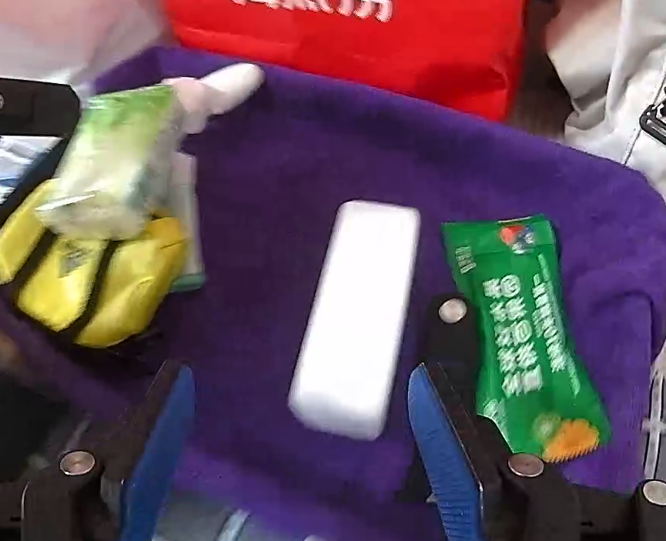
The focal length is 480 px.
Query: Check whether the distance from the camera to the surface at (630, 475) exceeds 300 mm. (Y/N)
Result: N
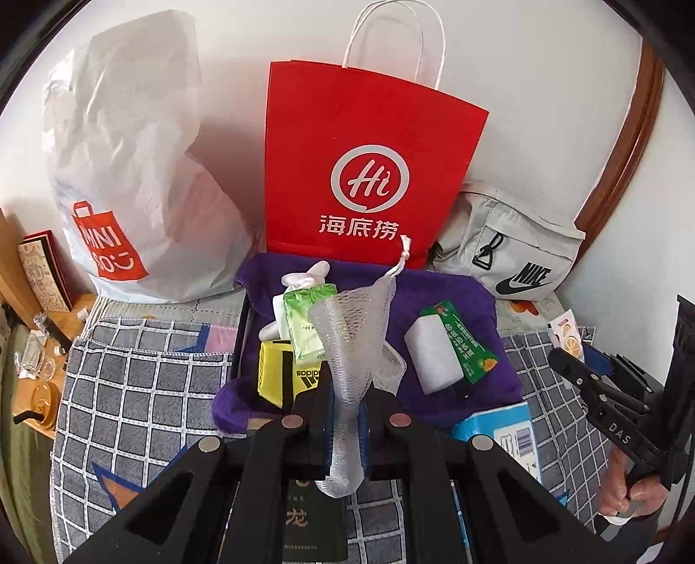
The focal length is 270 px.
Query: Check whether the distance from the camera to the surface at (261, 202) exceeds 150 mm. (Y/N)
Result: Y
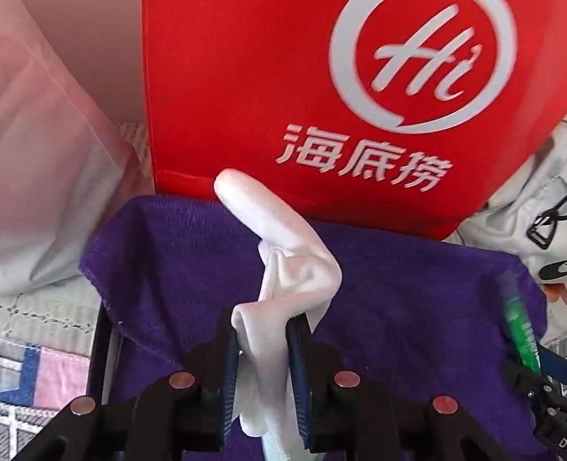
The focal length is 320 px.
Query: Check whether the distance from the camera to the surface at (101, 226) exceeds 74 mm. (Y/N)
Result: Y
